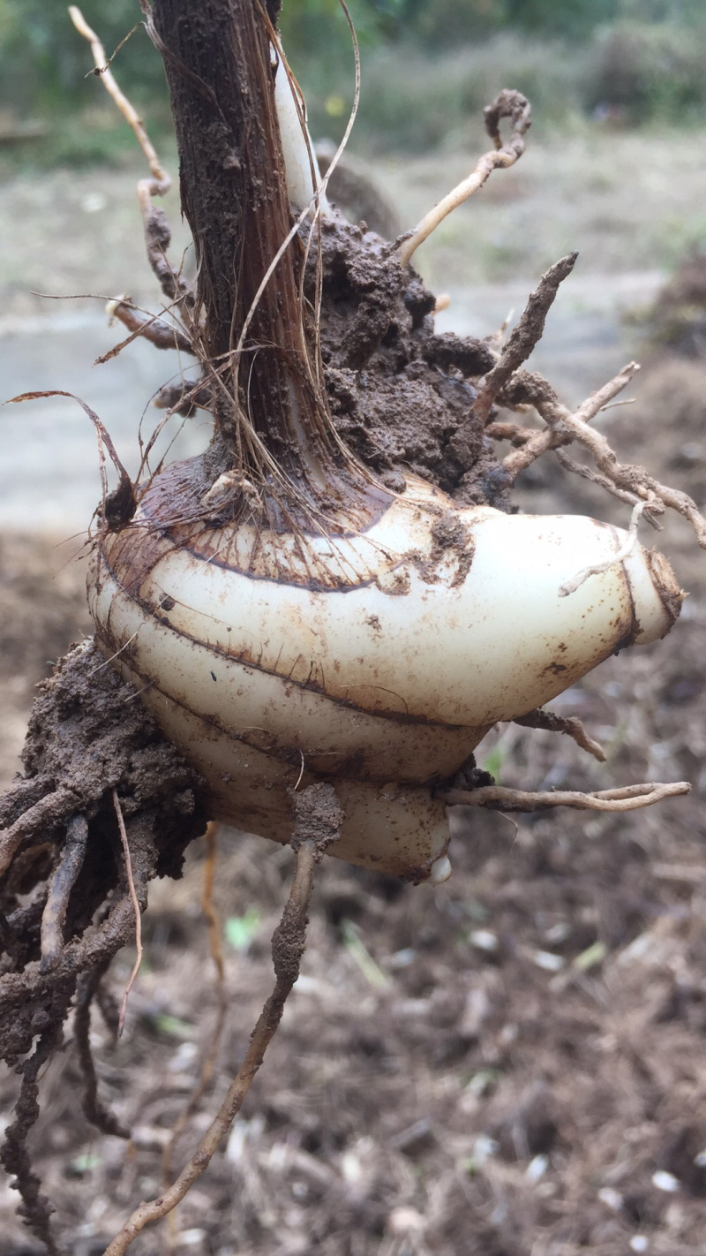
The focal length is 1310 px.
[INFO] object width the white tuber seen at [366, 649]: 4.8 centimeters
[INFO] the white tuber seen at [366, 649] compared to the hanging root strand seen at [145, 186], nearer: The white tuber
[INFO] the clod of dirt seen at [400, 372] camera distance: 21.0 centimeters
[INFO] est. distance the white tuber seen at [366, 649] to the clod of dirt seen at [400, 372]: 5.2 centimeters
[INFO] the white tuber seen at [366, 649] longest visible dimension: 8.0 centimeters
